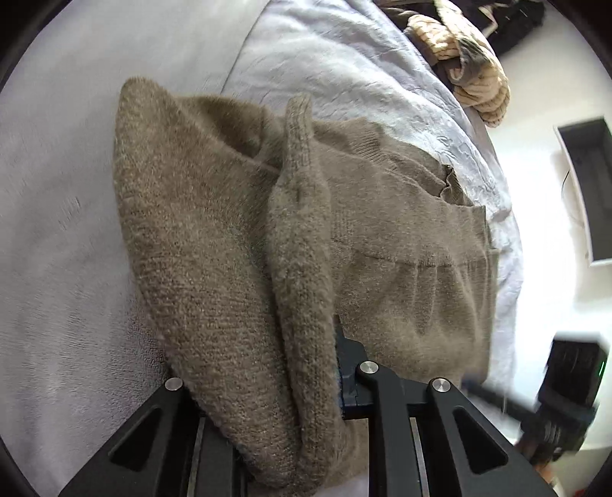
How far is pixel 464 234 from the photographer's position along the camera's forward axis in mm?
217

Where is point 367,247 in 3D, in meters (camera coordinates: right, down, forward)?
(0.037, -0.008, 0.140)

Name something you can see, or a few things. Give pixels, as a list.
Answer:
- taupe knit sweater [237,229]
- dark wall screen [589,184]
- bed [69,229]

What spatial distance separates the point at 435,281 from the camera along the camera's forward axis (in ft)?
0.55

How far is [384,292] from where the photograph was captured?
14.4 centimetres

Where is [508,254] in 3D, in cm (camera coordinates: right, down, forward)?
(37.5, -1.1, 31.9)

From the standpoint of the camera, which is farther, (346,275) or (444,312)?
(444,312)

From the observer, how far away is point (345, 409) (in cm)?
6.2

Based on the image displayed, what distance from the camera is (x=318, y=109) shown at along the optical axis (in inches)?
6.24

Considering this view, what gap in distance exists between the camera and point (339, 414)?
6.1 cm

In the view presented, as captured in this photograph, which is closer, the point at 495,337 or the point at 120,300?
the point at 120,300

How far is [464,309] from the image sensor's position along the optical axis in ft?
0.58

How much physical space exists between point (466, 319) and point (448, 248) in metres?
0.07

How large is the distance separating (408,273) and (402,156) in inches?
3.91

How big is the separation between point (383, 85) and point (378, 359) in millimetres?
259

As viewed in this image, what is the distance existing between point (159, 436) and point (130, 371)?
2.24 inches

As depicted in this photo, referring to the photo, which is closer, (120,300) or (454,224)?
(120,300)

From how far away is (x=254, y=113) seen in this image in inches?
4.61
